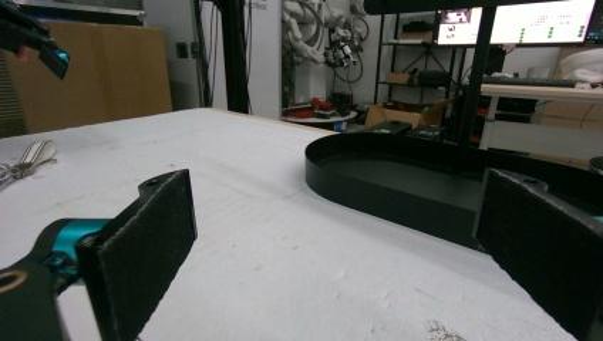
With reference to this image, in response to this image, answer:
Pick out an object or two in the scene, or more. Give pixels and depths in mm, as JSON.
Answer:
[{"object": "screen", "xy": [541, 17], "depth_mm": 1320}, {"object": "tray wall", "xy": [370, 192], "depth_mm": 258}]

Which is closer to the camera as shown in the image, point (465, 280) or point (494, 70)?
point (465, 280)

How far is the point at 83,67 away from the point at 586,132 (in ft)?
8.349

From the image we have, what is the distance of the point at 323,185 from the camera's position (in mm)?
290

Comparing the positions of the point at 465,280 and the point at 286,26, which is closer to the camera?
the point at 465,280

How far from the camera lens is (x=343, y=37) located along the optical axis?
311.0 cm

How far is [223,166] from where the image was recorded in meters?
0.370

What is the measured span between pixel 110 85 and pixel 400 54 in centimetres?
263.5

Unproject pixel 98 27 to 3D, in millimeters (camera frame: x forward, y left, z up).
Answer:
(1679, 1108, 781)

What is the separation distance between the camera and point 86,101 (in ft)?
5.652

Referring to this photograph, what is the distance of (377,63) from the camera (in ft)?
10.366

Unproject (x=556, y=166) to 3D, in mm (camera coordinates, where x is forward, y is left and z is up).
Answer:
(297, -247, 3)

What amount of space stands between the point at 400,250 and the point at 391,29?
11.214ft

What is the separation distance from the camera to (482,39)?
0.285 meters

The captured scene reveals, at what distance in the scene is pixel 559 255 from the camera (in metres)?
0.063

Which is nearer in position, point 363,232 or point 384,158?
point 363,232

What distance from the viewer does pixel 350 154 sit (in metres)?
0.402

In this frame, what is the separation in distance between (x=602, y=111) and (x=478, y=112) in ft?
2.179
